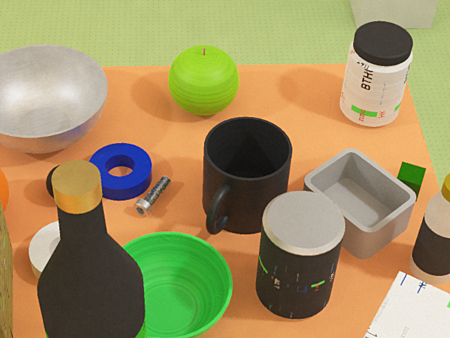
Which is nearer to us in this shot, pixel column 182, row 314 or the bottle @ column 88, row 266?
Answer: The bottle @ column 88, row 266
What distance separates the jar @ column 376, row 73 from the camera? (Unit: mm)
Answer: Roughly 939mm
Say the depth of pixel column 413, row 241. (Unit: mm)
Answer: Roughly 891mm
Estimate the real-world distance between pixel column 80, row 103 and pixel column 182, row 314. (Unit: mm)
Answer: Roughly 308mm
